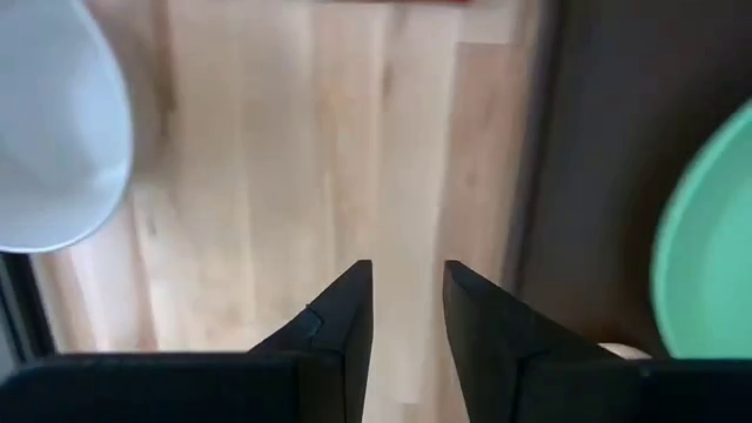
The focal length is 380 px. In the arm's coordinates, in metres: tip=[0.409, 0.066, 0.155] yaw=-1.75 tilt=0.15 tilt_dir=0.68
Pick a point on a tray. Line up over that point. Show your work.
Tray: pixel (588, 176)
Where the gripper would land: (421, 187)
Gap right in the image ≈ 0.106 m
Gap up in the image ≈ 0.009 m
Image right, in the arm's axes = (cos(yaw), sin(yaw)) = (cos(-1.75), sin(-1.75)) = (-0.178, -0.984)
Image up, in the arm's axes = (-sin(yaw), cos(yaw)) = (0.984, -0.178)
Move = gap right × image right + gap up × image up = 0.106 × (-0.178, -0.984) + 0.009 × (0.984, -0.178) = (-0.010, -0.106) m
New position = tip + move = (0.409, 0.066) + (-0.010, -0.106) = (0.399, -0.040) m
Distance to move = √((-0.010)² + (-0.106)²) = 0.106 m
Already lined up (within 0.02 m)? 0.106 ≥ 0.02, so no
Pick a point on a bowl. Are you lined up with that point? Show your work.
Bowl: pixel (59, 129)
Where the gripper would land: (421, 187)
Gap right in the image ≈ -0.253 m
Gap up in the image ≈ 0.040 m
Image right, in the arm's axes = (cos(yaw), sin(yaw)) = (cos(-1.75), sin(-1.75)) = (-0.178, -0.984)
Image up, in the arm's axes = (-sin(yaw), cos(yaw)) = (0.984, -0.178)
Move = gap right × image right + gap up × image up = -0.253 × (-0.178, -0.984) + 0.040 × (0.984, -0.178) = (0.084, 0.242) m
New position = tip + move = (0.409, 0.066) + (0.084, 0.242) = (0.493, 0.308) m
Distance to move = √(0.084² + 0.242²) = 0.256 m
Lined up (within 0.02 m)? 0.256 ≥ 0.02, so no
